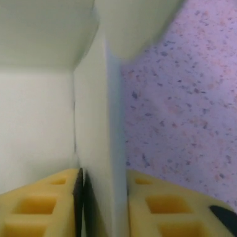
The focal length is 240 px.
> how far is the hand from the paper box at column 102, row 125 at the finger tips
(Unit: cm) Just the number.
3.3
